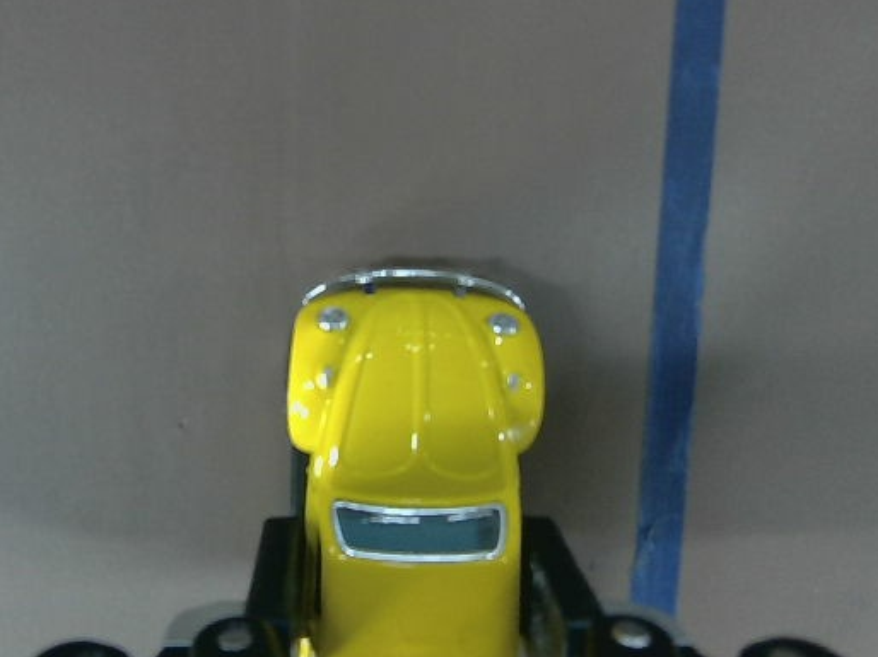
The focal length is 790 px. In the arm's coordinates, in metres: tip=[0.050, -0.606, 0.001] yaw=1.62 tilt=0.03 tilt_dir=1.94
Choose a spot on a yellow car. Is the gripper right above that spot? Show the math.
Yellow car: at (415, 371)
Spot straight below the gripper: (407, 565)
Gap right in the picture ≈ 0.000 m
Gap up in the picture ≈ 0.043 m
Picture right, in the arm's axes = (cos(yaw), sin(yaw)) = (cos(1.62), sin(1.62)) = (-0.049, 0.999)
Picture up, in the arm's axes = (-sin(yaw), cos(yaw)) = (-0.999, -0.049)
Move = gap right × picture right + gap up × picture up = 0.000 × (-0.049, 0.999) + 0.043 × (-0.999, -0.049) = (-0.043, -0.002) m
Target = tip + move = (0.050, -0.606) + (-0.043, -0.002) = (0.007, -0.608) m
Length of the move = √((-0.043)² + (-0.002)²) = 0.043 m
Lined up (within 0.02 m)? 0.043 ≥ 0.02, so no
